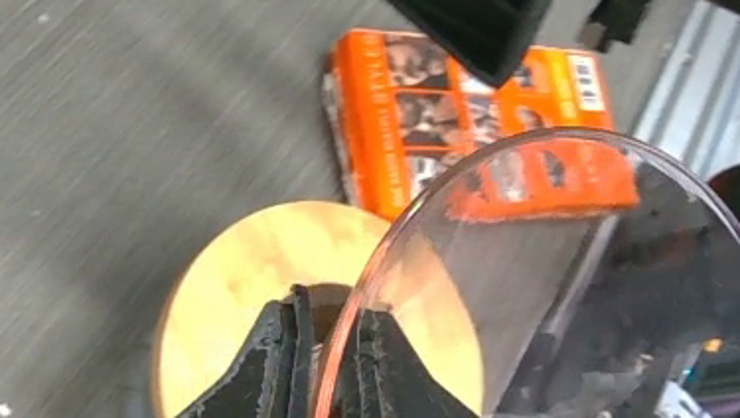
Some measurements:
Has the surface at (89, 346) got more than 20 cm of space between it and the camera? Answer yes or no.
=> Yes
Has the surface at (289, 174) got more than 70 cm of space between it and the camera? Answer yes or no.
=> No
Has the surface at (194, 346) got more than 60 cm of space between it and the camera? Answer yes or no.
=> No
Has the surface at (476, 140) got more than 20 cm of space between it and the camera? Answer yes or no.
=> Yes
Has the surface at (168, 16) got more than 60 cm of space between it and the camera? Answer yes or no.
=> No
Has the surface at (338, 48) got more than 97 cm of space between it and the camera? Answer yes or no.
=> No
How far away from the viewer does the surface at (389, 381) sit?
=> 10.2 cm
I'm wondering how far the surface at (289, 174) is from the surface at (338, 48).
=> 7.3 cm
